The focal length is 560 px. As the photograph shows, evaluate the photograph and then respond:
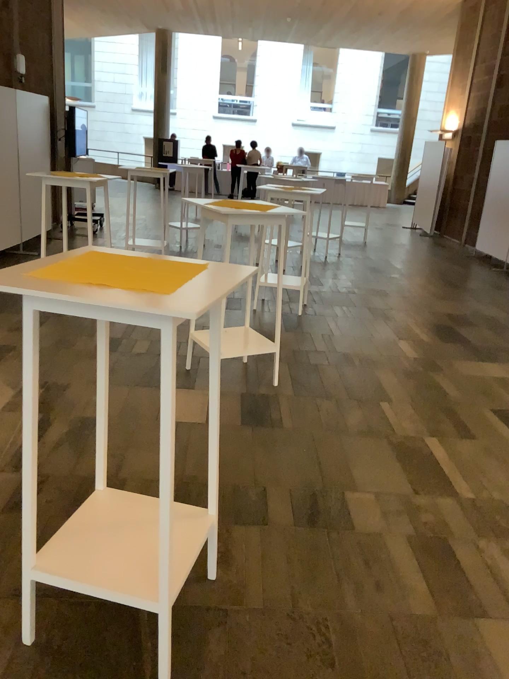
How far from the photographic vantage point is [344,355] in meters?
4.50

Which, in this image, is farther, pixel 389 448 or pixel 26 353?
pixel 389 448

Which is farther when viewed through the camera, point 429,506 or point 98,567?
point 429,506

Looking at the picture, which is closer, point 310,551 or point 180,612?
point 180,612

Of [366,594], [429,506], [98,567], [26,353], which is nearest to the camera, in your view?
[26,353]

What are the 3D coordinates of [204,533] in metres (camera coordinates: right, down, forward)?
(-0.18, 0.67, 1.93)

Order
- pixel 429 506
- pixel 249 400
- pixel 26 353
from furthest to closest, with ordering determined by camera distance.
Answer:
1. pixel 249 400
2. pixel 429 506
3. pixel 26 353

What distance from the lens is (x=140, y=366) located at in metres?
4.07

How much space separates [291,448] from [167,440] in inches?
63.9

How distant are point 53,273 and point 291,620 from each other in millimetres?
1399

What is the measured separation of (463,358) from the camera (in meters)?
4.63

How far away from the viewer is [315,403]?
11.9ft

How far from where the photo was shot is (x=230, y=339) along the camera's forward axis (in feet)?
12.7

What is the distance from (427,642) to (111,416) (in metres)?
1.93

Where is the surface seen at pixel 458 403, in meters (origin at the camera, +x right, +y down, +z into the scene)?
(1.37, 0.44, 3.81)

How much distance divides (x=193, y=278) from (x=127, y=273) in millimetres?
188

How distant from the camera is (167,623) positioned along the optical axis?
1.62m

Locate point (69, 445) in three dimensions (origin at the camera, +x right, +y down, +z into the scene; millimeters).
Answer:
(-959, 555, 2900)

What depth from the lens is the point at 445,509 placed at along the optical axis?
2643 mm

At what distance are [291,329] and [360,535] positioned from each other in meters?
2.72

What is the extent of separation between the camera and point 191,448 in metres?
2.90

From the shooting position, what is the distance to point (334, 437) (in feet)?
10.6

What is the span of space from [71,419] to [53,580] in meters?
1.59
